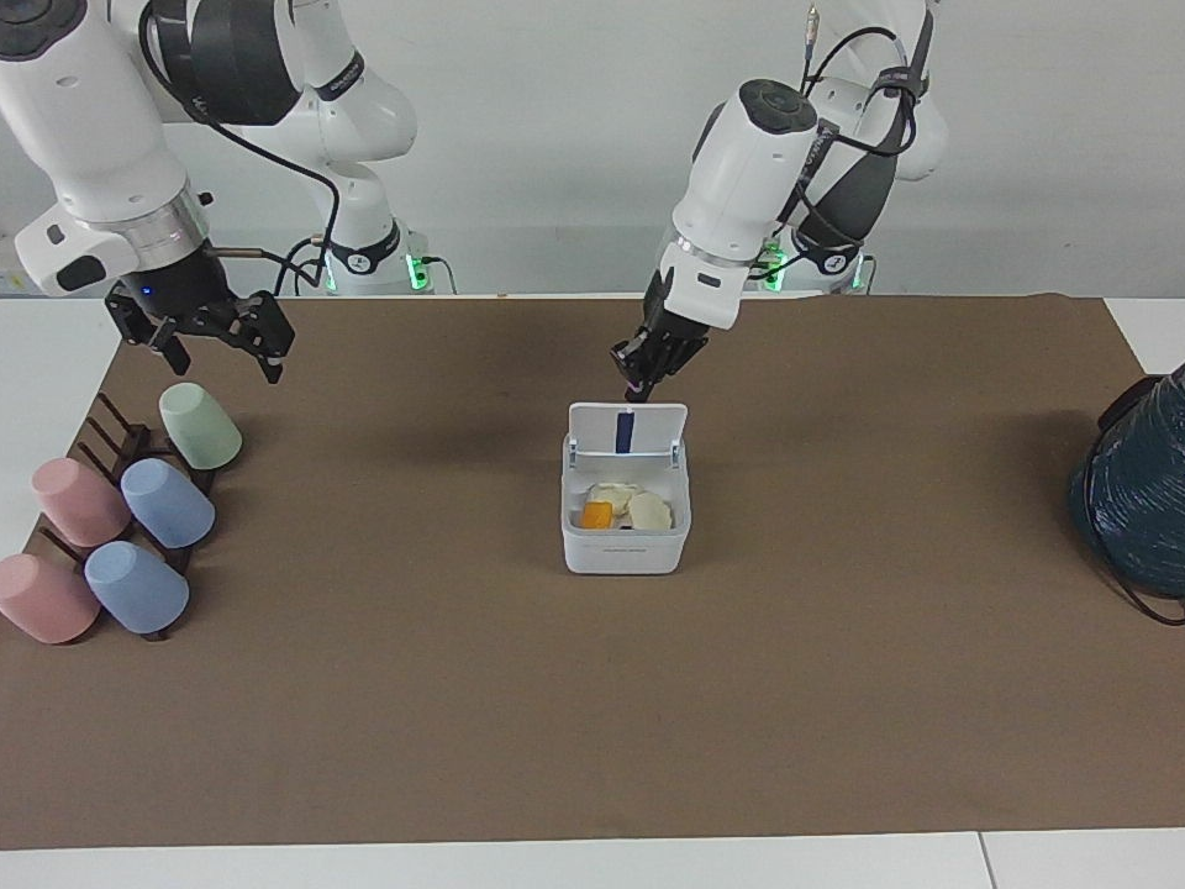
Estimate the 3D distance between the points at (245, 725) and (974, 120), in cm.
182.5
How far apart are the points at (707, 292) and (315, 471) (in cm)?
64.0
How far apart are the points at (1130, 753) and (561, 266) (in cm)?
158.1
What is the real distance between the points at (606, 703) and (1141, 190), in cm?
191.5
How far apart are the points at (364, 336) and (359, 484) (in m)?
0.277
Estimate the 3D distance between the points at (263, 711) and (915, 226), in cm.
182.2
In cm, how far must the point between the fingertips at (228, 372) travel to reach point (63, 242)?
20.7
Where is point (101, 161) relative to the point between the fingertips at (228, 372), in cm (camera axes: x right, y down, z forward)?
3.2, -11.8, -23.5
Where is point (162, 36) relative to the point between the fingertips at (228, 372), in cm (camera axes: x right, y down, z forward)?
5.8, -21.4, -21.1
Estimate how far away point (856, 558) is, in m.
0.977
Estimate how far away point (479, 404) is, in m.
1.112
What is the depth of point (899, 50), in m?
0.716
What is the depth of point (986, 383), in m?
1.153
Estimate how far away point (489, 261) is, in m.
1.976
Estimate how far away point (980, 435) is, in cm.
109.7
